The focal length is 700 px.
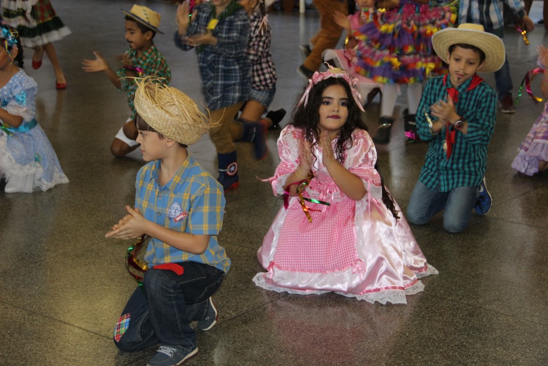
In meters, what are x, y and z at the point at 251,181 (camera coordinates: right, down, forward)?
(-0.17, -0.01, 5.34)

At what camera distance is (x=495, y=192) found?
16.5 feet

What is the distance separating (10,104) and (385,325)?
3.19 m

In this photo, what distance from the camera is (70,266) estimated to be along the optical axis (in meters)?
3.87

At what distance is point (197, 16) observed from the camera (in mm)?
5066

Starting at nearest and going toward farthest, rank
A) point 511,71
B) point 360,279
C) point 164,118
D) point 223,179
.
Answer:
point 164,118
point 360,279
point 223,179
point 511,71

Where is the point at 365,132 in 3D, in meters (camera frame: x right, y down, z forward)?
(0.47, -0.26, 3.60)

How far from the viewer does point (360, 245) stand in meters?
3.54

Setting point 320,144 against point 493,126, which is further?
point 493,126

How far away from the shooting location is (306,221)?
369 centimetres

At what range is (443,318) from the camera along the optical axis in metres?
3.28

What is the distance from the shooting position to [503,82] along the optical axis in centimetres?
728

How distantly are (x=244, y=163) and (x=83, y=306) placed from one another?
2.60 metres

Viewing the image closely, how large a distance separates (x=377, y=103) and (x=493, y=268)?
14.0 ft

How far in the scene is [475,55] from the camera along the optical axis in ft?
14.0

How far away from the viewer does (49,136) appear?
6621mm

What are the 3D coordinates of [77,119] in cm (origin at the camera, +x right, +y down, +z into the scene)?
(-203, -66, 725)

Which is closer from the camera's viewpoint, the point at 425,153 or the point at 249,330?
the point at 249,330

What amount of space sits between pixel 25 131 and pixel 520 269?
355 cm

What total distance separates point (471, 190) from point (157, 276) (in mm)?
2331

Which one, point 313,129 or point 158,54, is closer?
point 313,129

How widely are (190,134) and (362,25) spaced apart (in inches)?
165

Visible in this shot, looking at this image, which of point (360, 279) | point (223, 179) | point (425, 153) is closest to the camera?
point (360, 279)
